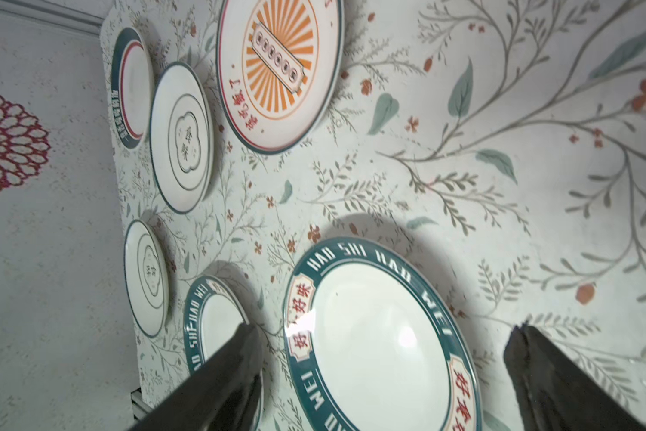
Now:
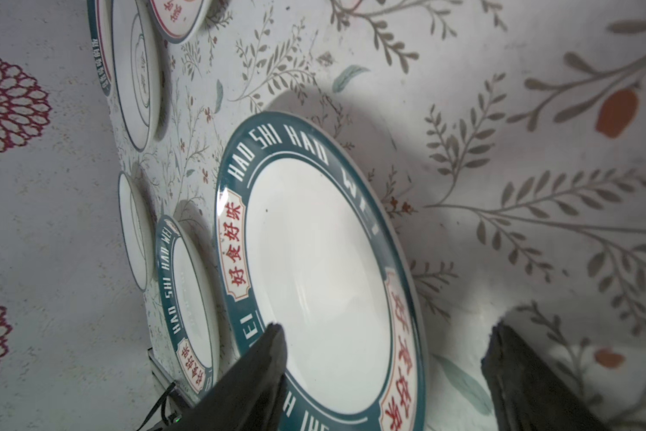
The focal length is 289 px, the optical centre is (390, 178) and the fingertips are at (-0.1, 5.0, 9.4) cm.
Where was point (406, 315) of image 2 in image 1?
[468, 386]
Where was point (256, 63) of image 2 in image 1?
[333, 184]
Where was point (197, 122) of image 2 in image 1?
[254, 203]
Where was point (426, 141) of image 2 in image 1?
[478, 278]
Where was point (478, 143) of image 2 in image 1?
[512, 288]
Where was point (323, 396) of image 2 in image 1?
out of view
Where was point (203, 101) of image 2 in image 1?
[266, 190]
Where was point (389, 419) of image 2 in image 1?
out of view
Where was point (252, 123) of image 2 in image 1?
[343, 239]
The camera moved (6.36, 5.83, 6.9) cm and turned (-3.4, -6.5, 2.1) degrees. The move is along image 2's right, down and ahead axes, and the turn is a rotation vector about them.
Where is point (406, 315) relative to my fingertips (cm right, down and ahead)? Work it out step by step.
Match in image 1: (468, 386)
Lens distortion: small
With the camera's turn undone = (468, 386) rotated by (3.4, 6.5, -2.1) degrees = (508, 365)
Disparity in x = 508 − 406 = 102 px
Pixels from centre = 508 − 390 = 118 px
Depth = (focal length × move right − pixels from centre × move ahead) ÷ disparity = (289 × 6.36 − 118 × 6.9) ÷ 102 = (1838.04 − 814.2) ÷ 102 = 1023.84 ÷ 102 = 10.0 cm
Right of the camera ≈ 0.5 cm
Down from the camera ≈ 4.5 cm
Offset = (right, down, depth) − fingertips = (0.5, 4.5, 10.0) − (-0.1, 5.0, 9.4) = (0.6, -0.5, 0.6) cm
Between the fingers? maybe
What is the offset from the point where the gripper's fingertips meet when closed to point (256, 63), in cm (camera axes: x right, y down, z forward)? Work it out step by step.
Match in image 1: (333, 184)
Lens distortion: small
With the camera's turn undone = (333, 184) rotated by (3.4, 6.5, -2.1) degrees = (366, 168)
Disparity in x = 366 − 256 = 110 px
Pixels from centre = 366 − 390 = -24 px
Depth = (focal length × move right − pixels from centre × move ahead) ÷ disparity = (289 × 6.36 − (-24) × 6.9) ÷ 110 = (1838.04 − (-165.6)) ÷ 110 = 2003.64 ÷ 110 = 18.2 cm
Right of the camera ≈ -8.6 cm
Down from the camera ≈ -6.8 cm
Offset = (right, down, depth) − fingertips = (-8.6, -6.8, 18.2) − (-0.1, 5.0, 9.4) = (-8.5, -11.8, 8.8) cm
Between the fingers? no
